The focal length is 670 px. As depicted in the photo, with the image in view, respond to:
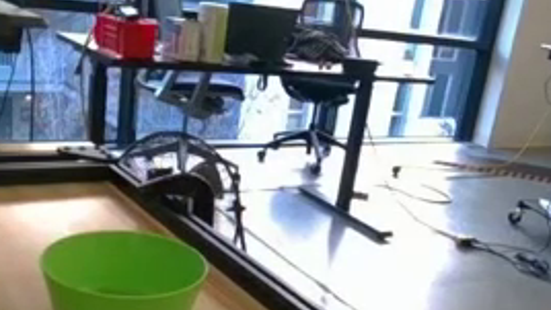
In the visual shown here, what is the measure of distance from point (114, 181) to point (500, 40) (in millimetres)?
5138

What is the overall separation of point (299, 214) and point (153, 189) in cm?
283.6

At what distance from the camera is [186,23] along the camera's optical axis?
8.432ft

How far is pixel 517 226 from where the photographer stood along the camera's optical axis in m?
3.759

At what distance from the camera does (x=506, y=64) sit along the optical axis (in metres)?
5.344

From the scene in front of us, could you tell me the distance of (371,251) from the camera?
314.6cm

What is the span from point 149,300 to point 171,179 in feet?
1.014

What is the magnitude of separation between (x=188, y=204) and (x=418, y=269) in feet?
8.020

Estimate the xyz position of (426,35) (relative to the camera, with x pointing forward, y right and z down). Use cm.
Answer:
(515.4, 111.8, -87.3)

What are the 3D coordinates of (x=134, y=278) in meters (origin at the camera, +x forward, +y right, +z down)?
(0.512, -0.111, 0.097)

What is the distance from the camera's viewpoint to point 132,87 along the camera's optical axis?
3492 millimetres

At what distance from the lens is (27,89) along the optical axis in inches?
136.35

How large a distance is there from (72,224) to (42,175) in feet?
0.459

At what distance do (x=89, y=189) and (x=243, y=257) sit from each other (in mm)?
253

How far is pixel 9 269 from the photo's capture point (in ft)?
1.734

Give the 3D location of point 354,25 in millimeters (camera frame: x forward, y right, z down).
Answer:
(4621, 522, -854)

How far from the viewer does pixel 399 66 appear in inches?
200.54

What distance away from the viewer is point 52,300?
1.452ft
